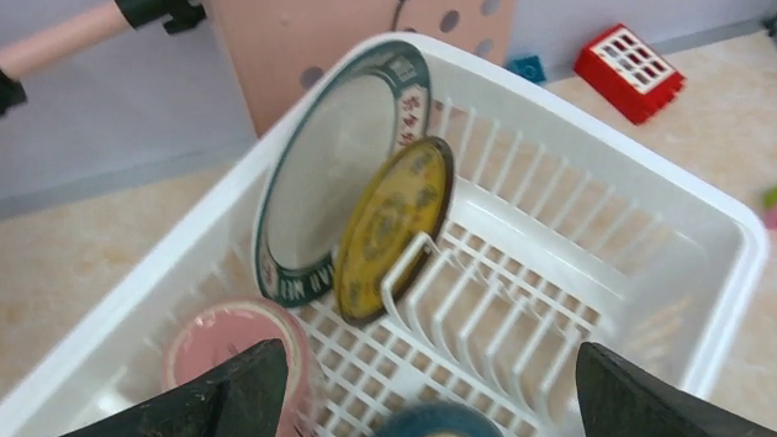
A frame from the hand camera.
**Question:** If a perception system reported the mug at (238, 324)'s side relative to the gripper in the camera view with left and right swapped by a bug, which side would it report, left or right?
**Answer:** right

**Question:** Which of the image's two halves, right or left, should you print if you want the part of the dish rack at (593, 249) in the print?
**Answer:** right

